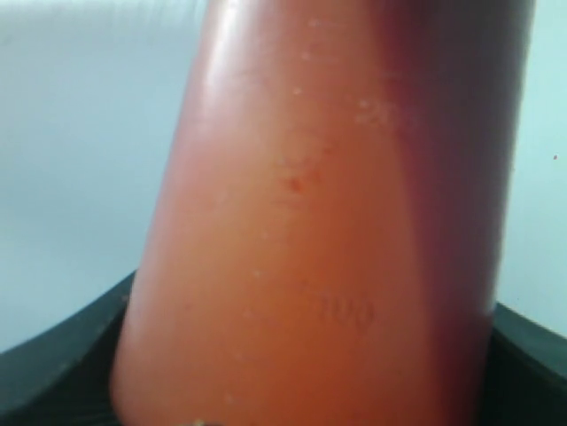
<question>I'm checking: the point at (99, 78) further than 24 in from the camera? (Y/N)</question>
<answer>N.</answer>
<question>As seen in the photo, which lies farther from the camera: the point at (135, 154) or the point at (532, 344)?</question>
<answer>The point at (135, 154).</answer>
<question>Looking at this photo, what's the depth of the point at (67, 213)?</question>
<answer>11.7 in.</answer>
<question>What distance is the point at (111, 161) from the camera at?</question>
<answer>11.8 in.</answer>
